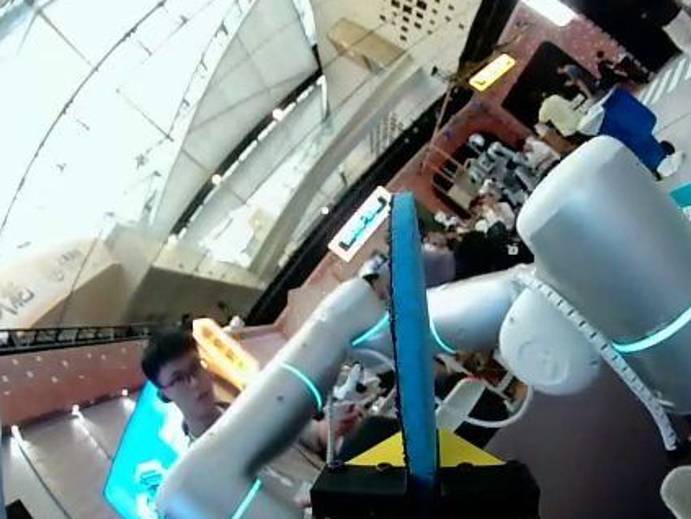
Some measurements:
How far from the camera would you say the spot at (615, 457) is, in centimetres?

36.6 centimetres.

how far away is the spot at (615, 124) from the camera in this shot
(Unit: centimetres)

214.4 centimetres.

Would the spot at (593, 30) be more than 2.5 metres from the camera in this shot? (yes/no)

Yes.

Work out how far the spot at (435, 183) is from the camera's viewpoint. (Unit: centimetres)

759.9 centimetres.

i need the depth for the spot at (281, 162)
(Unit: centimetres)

681.9 centimetres.

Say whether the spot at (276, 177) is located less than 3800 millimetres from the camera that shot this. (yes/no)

No.

